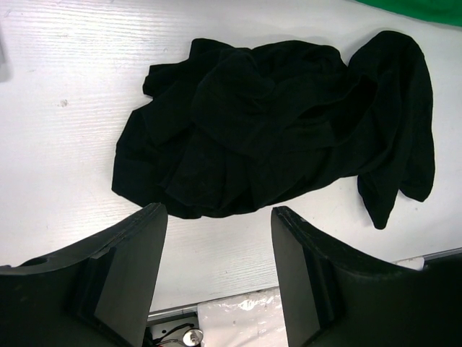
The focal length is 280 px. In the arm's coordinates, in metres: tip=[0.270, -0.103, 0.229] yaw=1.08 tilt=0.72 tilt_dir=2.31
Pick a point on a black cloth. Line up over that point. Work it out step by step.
Black cloth: at (244, 129)
Where the gripper would land: (184, 166)
Error right in the picture ≈ 0.046 m
Error up in the picture ≈ 0.037 m
Picture right, in the arm's axes = (cos(yaw), sin(yaw)) = (cos(1.08), sin(1.08)) = (0.471, 0.882)
Picture up, in the arm's axes = (-sin(yaw), cos(yaw)) = (-0.882, 0.471)
Move = error right * picture right + error up * picture up = 0.046 * (0.471, 0.882) + 0.037 * (-0.882, 0.471) = (-0.011, 0.058) m
Goal = tip + move = (0.270, -0.103) + (-0.011, 0.058) = (0.259, -0.045) m
Distance to move = sqrt((-0.011)^2 + 0.058^2) = 0.059 m
Lined up to begin with (within 0.02 m)? 0.059 >= 0.02, so no
